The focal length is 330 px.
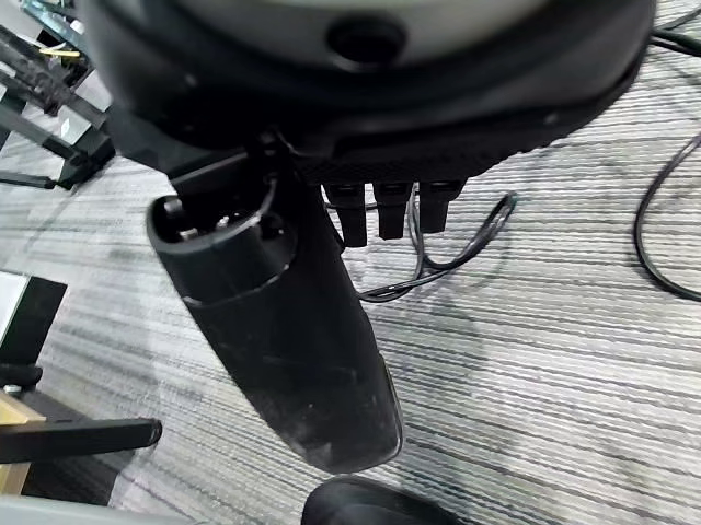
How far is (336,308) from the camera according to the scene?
2.64 inches

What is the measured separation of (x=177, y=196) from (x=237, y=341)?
2.9 centimetres

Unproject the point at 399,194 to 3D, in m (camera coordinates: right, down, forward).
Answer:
(0.017, -0.026, 0.110)

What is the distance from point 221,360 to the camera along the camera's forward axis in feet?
0.220

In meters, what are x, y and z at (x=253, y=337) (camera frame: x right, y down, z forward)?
(-0.017, 0.012, 0.061)

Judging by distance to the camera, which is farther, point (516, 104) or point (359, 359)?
point (359, 359)

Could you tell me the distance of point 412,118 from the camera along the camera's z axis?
0.163 ft

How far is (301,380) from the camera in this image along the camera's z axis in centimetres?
6.6

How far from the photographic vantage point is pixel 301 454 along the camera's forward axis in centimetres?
8.2

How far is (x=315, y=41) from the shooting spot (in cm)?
4.2

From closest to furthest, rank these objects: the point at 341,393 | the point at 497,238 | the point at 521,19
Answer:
the point at 521,19 < the point at 341,393 < the point at 497,238

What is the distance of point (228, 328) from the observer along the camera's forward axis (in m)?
0.060

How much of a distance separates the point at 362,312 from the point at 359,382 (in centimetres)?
1.5

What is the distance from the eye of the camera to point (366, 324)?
75 mm

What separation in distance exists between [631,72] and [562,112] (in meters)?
0.011

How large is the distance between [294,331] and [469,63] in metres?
0.050

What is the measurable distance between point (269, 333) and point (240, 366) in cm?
1.1

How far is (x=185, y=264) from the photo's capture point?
5.4cm

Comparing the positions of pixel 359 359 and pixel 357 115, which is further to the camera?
pixel 359 359

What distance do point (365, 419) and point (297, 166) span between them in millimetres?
57

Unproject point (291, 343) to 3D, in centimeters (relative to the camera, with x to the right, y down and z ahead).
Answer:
(-1.1, 1.4, 6.3)

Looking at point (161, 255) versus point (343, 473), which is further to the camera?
point (343, 473)

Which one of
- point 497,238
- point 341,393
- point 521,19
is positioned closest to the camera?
point 521,19
